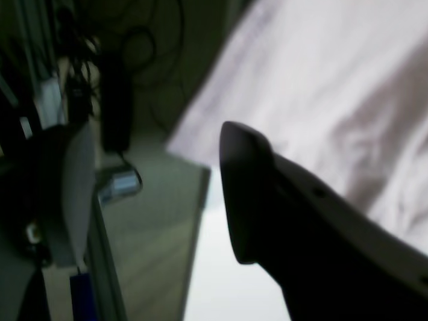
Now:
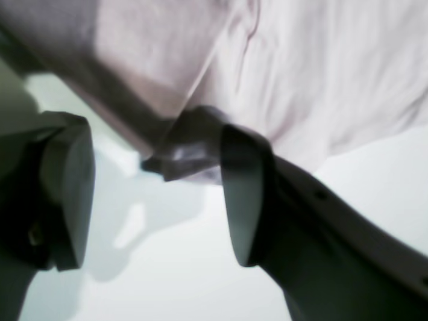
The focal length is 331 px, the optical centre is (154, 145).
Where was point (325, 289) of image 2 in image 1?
on the gripper
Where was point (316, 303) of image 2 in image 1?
on the gripper
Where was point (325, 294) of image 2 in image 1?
on the gripper
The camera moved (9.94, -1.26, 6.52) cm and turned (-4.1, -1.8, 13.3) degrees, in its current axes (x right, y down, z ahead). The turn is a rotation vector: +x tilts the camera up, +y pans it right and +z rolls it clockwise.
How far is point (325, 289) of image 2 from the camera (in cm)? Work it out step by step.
Match in image 1: it moves with the camera, so can't triangulate
Depth by eye: about 6.5 cm
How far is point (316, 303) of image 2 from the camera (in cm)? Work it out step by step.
Match in image 1: it moves with the camera, so can't triangulate
Depth by eye: about 6.9 cm
